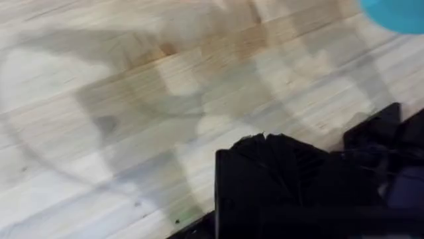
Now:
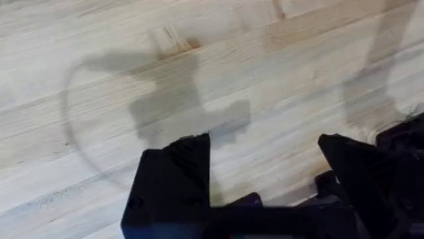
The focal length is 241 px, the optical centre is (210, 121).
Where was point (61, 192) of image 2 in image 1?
[19, 226]
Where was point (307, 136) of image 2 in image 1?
hidden
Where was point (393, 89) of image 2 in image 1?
[357, 91]
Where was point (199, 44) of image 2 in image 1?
[174, 51]
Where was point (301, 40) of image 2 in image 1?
[277, 45]
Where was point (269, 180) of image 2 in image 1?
hidden
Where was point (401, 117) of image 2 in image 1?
[363, 116]
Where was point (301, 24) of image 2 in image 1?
[276, 28]
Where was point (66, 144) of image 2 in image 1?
[22, 171]
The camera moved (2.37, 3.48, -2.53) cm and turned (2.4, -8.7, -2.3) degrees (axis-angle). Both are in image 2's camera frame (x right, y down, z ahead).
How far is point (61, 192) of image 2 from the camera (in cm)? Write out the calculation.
In image 1: (19, 226)
Lens distortion: small
Corrected for the turn = (19, 226) rotated by (-2.4, 8.7, 2.3) degrees = (66, 220)
Shift in y = 220 − 192 = 28 px
Pixels from centre = 220 − 121 = 99 px
Depth = (focal length × move down − pixels from centre × move ahead) ÷ shift = (241 × 3.48 − 99 × (-2.53)) ÷ 28 = (838.68 − (-250.47)) ÷ 28 = 1089.15 ÷ 28 = 38.9 cm
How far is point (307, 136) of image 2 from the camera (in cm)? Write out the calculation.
In image 1: hidden, so can't triangulate
Depth ≈ 48.4 cm
